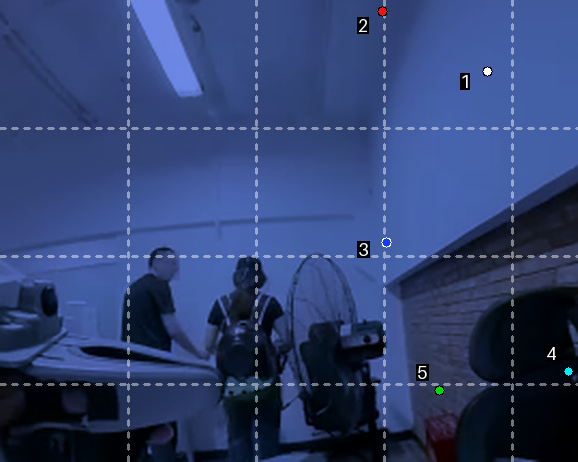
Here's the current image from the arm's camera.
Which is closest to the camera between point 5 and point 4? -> Looks like point 4.
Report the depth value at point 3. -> Around 2.58 metres.
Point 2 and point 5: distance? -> Straight line: 2.59 metres.
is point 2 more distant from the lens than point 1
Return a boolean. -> True
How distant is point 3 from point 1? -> About 1.77 metres.
